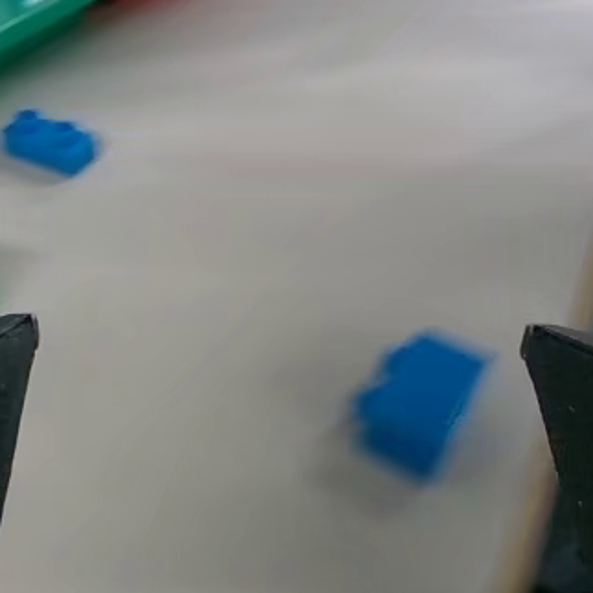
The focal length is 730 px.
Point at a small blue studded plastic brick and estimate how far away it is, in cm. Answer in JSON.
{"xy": [52, 144], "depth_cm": 24.4}
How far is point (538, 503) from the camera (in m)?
0.156
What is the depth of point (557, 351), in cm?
9.5
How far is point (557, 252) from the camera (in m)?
0.216
